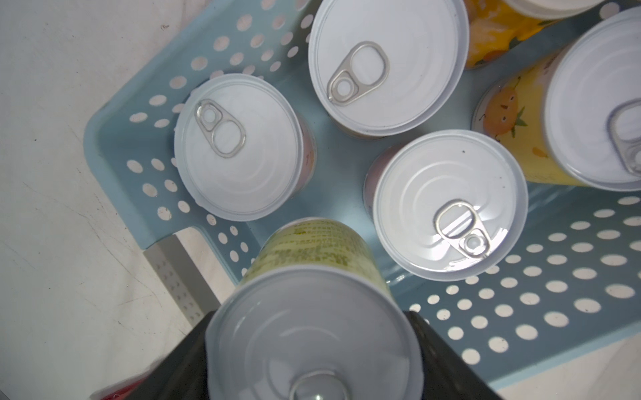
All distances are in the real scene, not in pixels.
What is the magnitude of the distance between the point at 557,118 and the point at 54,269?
42.2 cm

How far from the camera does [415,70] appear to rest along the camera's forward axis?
111 mm

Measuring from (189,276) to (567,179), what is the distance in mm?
203

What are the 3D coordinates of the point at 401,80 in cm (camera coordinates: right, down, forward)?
(4.4, -5.5, 11.2)

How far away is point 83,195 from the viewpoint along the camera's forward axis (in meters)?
0.217

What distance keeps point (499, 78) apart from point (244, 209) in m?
0.193

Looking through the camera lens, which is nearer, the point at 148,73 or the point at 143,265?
the point at 148,73

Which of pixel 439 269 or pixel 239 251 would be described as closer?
pixel 439 269

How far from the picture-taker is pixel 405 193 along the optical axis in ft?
0.391

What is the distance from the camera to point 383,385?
0.240ft

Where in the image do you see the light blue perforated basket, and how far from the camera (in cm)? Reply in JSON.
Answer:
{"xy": [554, 276], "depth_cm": 13.1}

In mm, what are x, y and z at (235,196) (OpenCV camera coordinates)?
(-46, 0, 131)

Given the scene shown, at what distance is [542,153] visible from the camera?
11.3 centimetres

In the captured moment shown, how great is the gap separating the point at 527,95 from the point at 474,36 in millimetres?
41

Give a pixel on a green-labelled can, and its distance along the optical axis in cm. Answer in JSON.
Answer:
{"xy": [312, 346], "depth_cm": 7.3}

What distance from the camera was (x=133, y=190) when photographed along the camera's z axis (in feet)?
0.395

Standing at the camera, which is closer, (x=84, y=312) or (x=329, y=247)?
(x=329, y=247)

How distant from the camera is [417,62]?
0.361 feet

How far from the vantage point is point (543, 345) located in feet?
0.353
